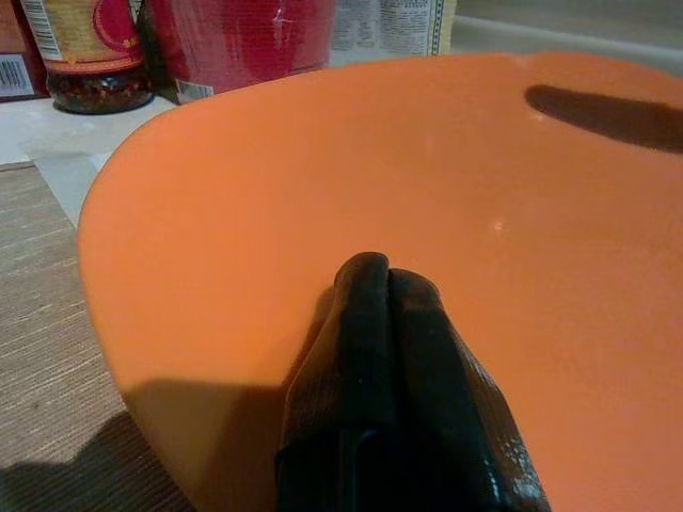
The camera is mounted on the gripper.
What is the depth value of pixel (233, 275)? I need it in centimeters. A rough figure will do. 11
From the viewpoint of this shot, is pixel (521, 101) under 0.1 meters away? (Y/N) N.
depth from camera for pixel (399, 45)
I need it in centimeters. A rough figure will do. 36
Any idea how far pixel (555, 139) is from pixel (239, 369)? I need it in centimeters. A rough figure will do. 18
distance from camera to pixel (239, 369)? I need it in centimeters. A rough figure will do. 9
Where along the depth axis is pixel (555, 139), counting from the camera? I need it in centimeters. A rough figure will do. 20
